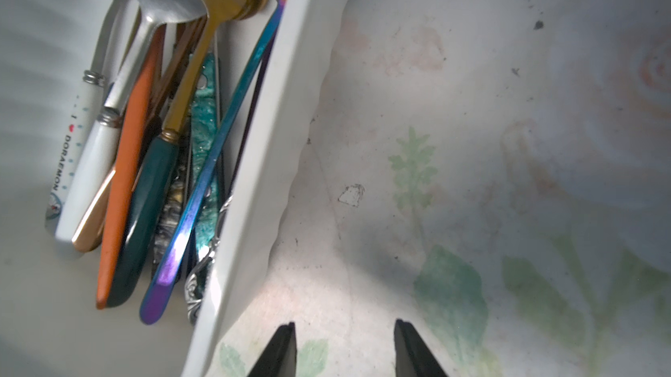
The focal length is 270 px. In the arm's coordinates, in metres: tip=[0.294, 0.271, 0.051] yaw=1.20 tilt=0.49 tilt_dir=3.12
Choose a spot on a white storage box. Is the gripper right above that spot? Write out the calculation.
White storage box: pixel (42, 353)
Spot straight below the gripper: (351, 288)
Offset right in the picture ≈ -0.113 m
Offset up in the picture ≈ -0.014 m
Picture right, in the arm's axes = (cos(yaw), sin(yaw)) = (cos(1.20), sin(1.20)) = (0.362, 0.932)
Picture up, in the arm's axes = (-sin(yaw), cos(yaw)) = (-0.932, 0.362)
Move = offset right × picture right + offset up × picture up = -0.113 × (0.362, 0.932) + (-0.014) × (-0.932, 0.362) = (-0.028, -0.110) m
Target = tip + move = (0.294, 0.271) + (-0.028, -0.110) = (0.266, 0.161) m
Length of the move = √((-0.028)² + (-0.110)²) = 0.114 m
Lined up (within 0.02 m)? 0.114 ≥ 0.02, so no
